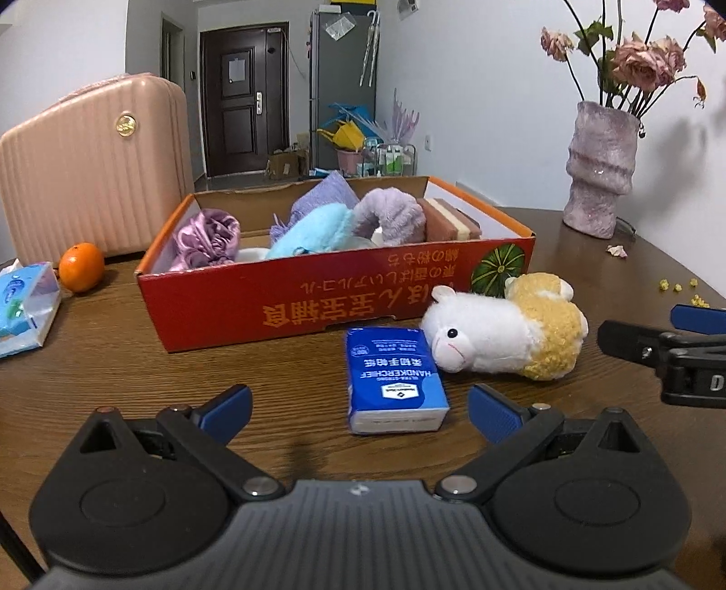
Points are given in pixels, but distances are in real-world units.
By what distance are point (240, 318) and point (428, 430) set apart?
0.496ft

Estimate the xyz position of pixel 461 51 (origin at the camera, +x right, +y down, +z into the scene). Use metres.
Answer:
(0.451, -1.139, 1.171)

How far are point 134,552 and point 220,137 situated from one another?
4.903 meters

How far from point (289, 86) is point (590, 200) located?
4.485 metres

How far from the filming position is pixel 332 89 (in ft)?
8.066

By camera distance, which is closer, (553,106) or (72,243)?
(72,243)

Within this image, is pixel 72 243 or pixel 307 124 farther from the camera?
pixel 307 124

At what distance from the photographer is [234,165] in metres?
4.223

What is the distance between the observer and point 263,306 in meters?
0.236

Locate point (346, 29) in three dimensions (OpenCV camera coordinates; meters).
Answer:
(-0.120, -2.288, 2.150)

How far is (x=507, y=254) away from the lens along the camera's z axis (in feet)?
0.891

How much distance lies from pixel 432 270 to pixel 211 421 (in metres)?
0.200

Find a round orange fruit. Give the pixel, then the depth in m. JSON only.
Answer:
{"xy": [81, 266], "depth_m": 0.293}

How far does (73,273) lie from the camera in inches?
11.29

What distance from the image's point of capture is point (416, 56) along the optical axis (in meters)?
1.620

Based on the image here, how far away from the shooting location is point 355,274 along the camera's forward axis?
0.241 metres

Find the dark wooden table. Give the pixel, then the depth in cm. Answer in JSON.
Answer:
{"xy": [113, 363], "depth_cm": 22.3}

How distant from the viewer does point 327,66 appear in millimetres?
2329

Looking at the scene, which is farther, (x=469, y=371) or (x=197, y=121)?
(x=197, y=121)
